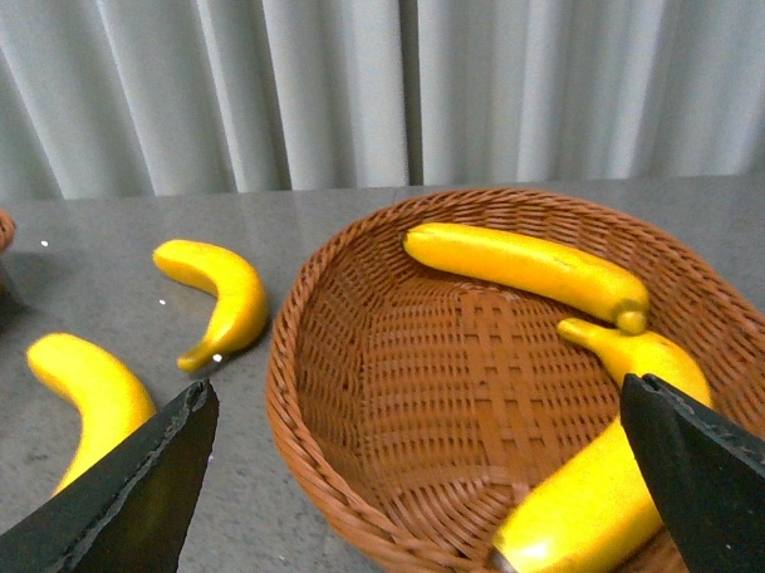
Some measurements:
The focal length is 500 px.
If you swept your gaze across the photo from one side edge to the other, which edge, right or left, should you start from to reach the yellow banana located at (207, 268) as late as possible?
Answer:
right
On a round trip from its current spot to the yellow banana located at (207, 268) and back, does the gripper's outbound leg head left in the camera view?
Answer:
yes
